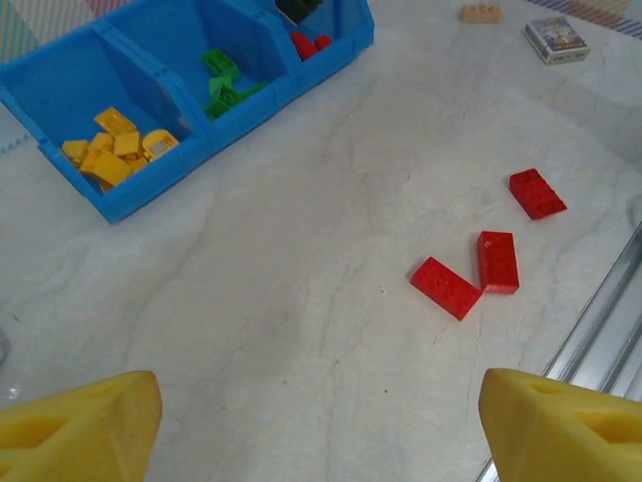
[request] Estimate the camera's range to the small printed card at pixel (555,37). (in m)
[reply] 0.588 meters
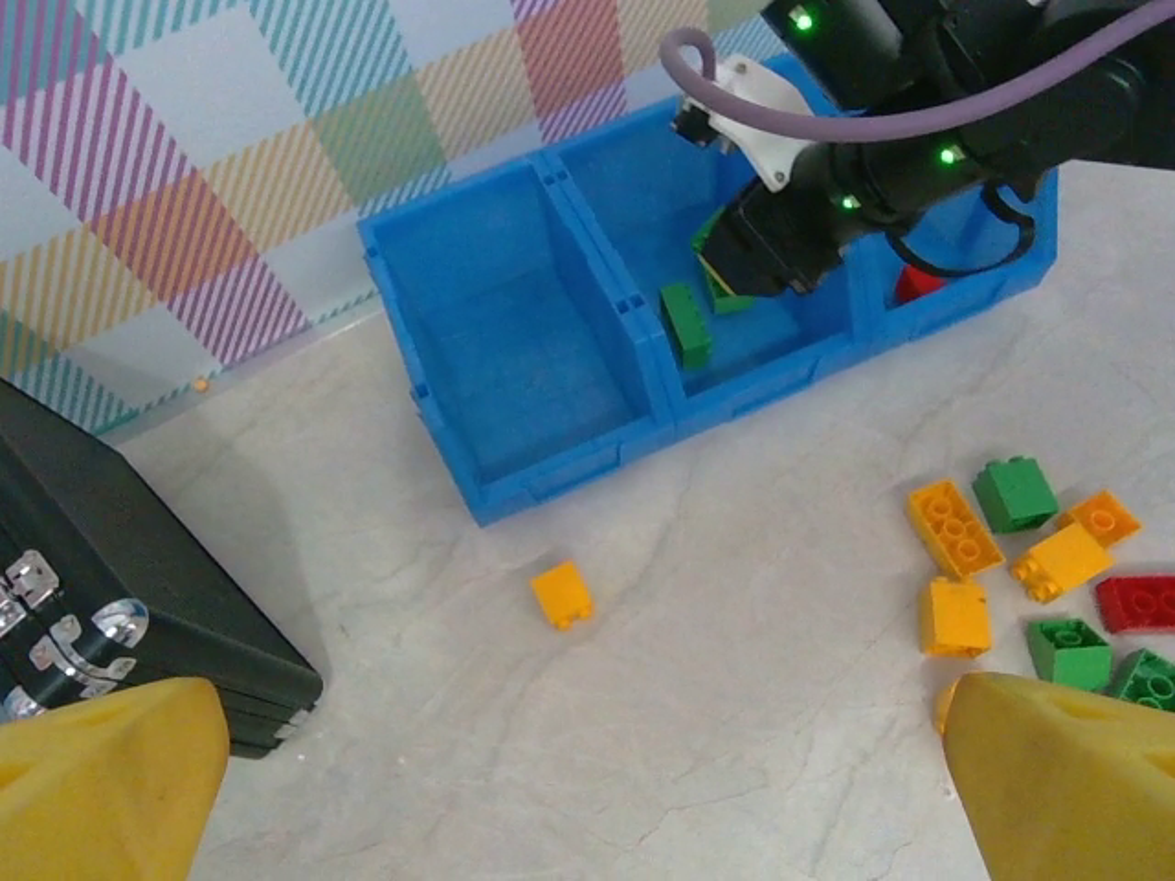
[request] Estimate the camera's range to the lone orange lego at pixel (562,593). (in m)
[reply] 0.481 meters
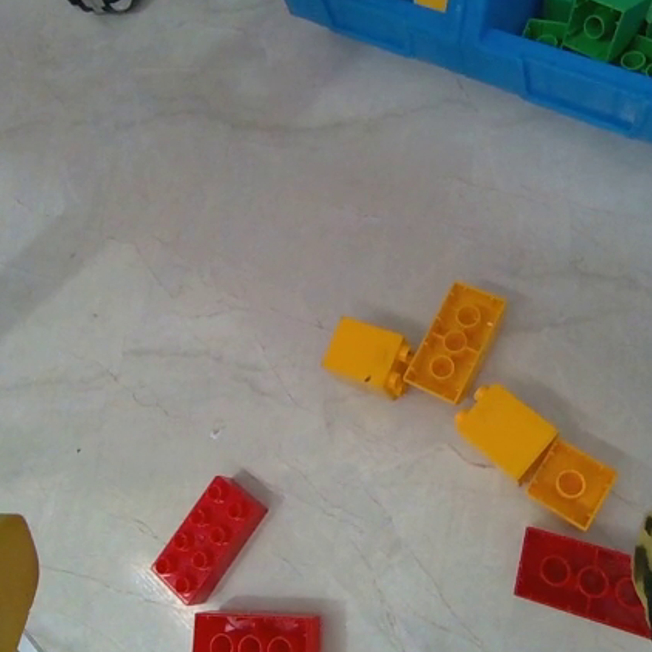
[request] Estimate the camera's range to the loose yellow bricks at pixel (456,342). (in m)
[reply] 0.331 meters
